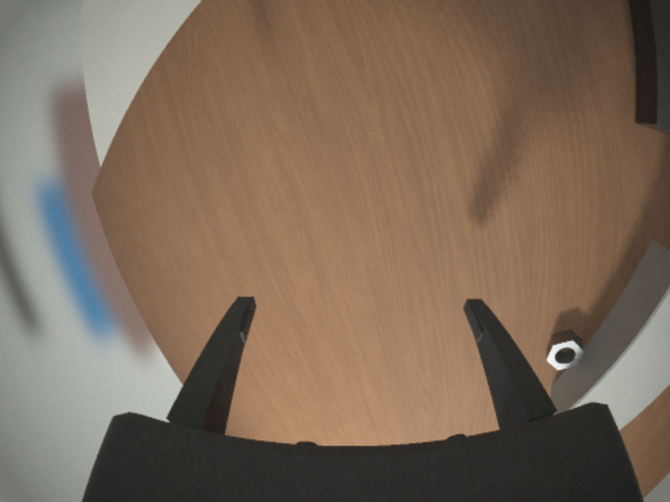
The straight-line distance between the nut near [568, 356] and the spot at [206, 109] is 30.2 cm.
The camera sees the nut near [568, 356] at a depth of 11.6 cm.
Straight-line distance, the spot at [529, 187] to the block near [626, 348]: 8.6 cm.
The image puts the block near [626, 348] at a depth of 7.3 cm.
